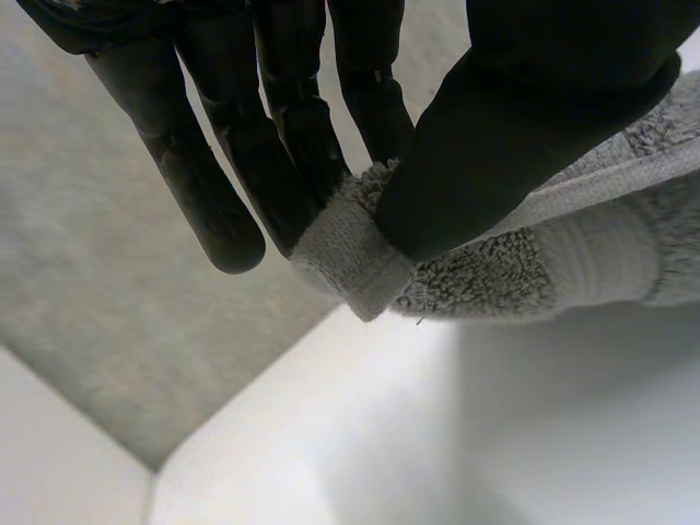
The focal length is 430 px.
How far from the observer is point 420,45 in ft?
2.09

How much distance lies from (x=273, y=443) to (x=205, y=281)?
24.0 cm

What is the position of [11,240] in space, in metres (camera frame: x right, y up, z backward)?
(-0.406, 0.031, -0.508)

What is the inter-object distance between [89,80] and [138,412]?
429 mm

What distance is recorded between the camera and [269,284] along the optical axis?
2.008 ft

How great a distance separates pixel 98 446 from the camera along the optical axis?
53.2cm

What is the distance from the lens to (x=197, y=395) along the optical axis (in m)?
0.60

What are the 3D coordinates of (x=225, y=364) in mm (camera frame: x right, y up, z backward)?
(-177, -140, -607)

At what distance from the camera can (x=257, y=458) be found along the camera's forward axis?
1.491 ft

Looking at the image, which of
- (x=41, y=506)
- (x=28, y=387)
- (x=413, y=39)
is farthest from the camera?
(x=413, y=39)

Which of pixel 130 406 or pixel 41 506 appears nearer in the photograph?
pixel 41 506

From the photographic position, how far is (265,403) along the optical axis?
0.55 metres

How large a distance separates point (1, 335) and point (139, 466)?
0.24 metres

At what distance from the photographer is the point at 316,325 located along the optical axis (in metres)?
0.64

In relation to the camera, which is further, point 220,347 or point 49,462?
point 220,347

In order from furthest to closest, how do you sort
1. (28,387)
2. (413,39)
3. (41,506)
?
(413,39), (28,387), (41,506)

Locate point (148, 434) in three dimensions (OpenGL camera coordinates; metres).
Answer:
(-0.279, -0.232, -0.586)

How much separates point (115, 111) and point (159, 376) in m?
0.35

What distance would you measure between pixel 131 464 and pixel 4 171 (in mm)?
393

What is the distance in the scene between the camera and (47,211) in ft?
1.69

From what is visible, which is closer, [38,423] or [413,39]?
[38,423]

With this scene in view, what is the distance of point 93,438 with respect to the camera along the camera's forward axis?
53.7 centimetres

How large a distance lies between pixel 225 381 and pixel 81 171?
1.085 feet
